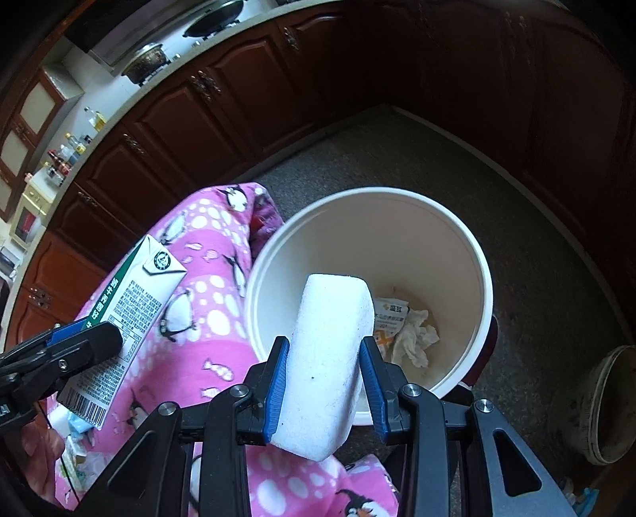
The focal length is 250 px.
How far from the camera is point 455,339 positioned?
28.4 centimetres

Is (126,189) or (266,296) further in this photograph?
(126,189)

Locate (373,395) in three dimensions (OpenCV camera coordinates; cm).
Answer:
(2.0, 4.2, 8.3)

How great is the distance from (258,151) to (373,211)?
3.440ft

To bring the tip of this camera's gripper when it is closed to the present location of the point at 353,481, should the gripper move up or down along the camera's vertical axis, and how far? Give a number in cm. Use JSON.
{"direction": "down", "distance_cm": 10.5}

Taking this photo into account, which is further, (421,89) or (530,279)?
(421,89)

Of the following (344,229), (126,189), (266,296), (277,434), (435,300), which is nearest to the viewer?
(277,434)

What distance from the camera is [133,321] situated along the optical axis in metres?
0.107

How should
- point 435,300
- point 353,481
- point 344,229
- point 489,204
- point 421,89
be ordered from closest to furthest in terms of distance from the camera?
point 353,481, point 344,229, point 435,300, point 489,204, point 421,89

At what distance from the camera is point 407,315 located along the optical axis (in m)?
0.434

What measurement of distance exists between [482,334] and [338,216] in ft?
0.752

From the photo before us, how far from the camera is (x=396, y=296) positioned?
17.92 inches

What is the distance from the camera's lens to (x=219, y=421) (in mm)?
62

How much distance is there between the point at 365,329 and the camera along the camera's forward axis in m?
0.118

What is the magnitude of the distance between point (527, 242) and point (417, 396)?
841 millimetres

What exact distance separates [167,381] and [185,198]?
1229mm

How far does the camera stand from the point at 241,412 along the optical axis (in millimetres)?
72

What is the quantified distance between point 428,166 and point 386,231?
29.72 inches

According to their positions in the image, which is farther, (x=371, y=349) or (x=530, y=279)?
(x=530, y=279)

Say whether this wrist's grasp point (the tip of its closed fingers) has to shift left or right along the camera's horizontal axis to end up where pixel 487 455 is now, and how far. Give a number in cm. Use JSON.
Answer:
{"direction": "right", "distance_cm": 4.4}

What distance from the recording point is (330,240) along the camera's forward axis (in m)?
0.350

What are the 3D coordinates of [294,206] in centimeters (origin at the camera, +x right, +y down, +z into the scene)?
(-11.1, -33.0, 101.6)

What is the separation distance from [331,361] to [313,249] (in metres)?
0.259

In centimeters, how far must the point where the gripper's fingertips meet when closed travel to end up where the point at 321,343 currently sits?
2.5

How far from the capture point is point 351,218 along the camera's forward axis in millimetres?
324

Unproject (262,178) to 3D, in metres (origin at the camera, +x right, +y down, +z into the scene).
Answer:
(-0.306, -0.555, 1.200)

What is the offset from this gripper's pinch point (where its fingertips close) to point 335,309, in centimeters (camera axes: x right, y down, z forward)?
(0.6, -2.4, -1.7)
